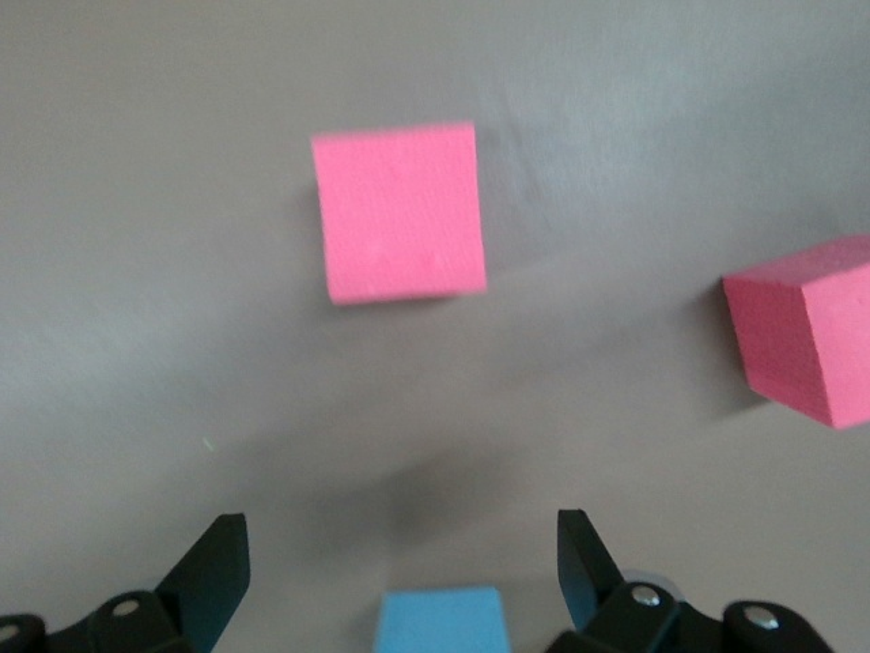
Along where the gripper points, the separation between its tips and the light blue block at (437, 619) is 86 millimetres.
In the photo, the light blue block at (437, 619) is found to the right of the gripper.
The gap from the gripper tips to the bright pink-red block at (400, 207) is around 108 millimetres.
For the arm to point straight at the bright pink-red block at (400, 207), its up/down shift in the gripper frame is 100 millimetres up.
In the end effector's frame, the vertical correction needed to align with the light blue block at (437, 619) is 96 millimetres down.
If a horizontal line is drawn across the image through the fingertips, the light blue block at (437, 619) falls below it.
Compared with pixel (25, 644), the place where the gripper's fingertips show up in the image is higher.
